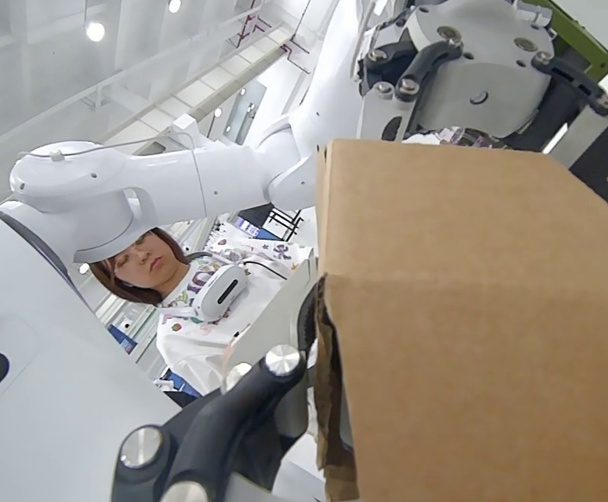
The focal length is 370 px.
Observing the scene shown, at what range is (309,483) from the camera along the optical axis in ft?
1.699

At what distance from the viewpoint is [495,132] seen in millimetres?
184

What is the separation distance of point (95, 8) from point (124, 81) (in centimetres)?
89.2

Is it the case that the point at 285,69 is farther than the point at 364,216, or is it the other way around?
the point at 285,69

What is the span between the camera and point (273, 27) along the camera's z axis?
6.384 metres

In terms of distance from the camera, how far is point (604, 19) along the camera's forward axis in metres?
0.978

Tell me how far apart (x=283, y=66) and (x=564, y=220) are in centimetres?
677.7

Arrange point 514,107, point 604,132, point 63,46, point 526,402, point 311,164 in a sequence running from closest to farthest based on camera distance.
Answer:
point 526,402 → point 604,132 → point 514,107 → point 311,164 → point 63,46

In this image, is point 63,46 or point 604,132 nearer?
point 604,132

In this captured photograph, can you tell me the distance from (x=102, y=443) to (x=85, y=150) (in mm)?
324

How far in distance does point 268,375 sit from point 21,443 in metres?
0.321

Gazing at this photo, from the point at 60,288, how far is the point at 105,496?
0.189 meters

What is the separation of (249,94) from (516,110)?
666.6cm

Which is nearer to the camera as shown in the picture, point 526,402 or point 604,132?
point 526,402

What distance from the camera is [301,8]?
240.38 inches

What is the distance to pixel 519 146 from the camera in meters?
0.182

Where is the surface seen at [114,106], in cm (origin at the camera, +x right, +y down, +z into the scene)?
(-262.0, -200.7, 530.2)

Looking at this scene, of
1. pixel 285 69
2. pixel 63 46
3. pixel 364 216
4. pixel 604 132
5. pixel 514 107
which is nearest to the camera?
pixel 364 216

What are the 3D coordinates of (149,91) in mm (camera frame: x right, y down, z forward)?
(-2269, -2359, 5598)

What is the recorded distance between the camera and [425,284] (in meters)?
0.071

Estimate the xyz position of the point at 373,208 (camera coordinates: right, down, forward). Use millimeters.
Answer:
(18, -12, 96)

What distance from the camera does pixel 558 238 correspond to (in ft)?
0.277

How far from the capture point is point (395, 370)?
63 mm
